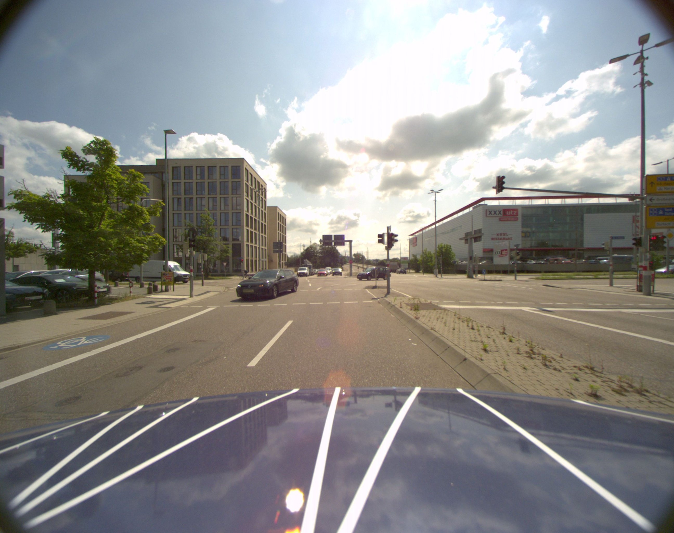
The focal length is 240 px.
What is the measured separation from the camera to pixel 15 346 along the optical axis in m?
5.33

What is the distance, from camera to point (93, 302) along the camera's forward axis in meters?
10.5

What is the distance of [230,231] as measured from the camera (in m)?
53.3

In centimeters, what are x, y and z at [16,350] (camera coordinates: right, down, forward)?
(-691, 174, 509)

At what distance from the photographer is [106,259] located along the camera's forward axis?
9914mm

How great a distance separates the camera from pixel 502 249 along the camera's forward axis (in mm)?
45334

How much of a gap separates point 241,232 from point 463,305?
5227 centimetres

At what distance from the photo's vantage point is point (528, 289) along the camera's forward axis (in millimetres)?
15884

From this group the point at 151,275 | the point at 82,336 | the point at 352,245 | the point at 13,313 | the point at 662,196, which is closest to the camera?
the point at 82,336

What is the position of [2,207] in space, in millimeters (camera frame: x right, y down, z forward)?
(-11469, -2122, 8093)

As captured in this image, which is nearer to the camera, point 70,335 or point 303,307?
point 70,335

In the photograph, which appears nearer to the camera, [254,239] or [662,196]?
[662,196]

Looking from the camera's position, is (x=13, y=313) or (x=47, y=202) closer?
(x=47, y=202)

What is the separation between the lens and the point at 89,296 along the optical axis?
10.5 m

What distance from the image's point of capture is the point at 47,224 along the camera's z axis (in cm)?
883

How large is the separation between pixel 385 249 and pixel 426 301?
11.6ft

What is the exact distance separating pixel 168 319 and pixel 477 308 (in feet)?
36.5

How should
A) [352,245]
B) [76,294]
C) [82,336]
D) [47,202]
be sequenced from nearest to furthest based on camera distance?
1. [82,336]
2. [47,202]
3. [76,294]
4. [352,245]

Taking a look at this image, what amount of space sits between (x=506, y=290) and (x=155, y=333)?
718 inches

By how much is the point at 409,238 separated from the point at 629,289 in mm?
62074

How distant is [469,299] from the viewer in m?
11.3

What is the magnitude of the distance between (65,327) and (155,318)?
2091 millimetres

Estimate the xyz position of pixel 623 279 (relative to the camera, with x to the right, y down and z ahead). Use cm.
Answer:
(2751, 103, 2283)
